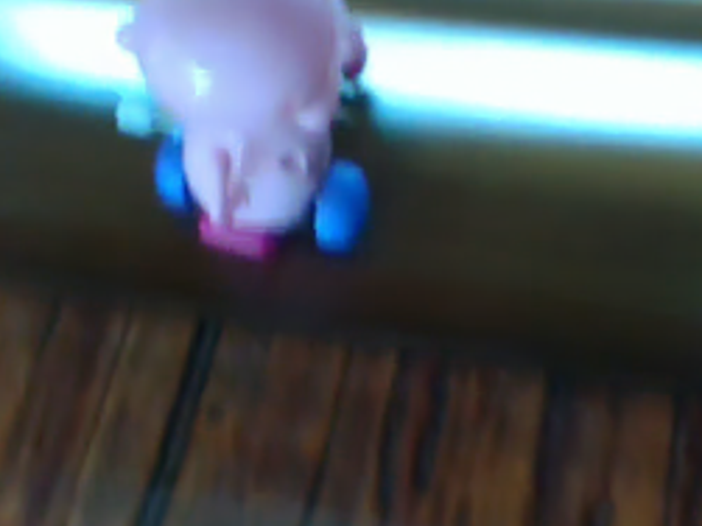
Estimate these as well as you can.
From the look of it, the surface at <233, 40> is 11.6 inches from the camera.
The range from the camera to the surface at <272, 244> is 14.1 inches.
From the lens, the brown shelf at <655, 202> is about 14.3 inches away.
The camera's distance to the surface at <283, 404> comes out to 14.2 inches.
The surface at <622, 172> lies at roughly 14.4 inches from the camera.
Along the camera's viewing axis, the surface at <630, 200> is 14.3 inches out.
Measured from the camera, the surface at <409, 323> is 14.3 inches away.
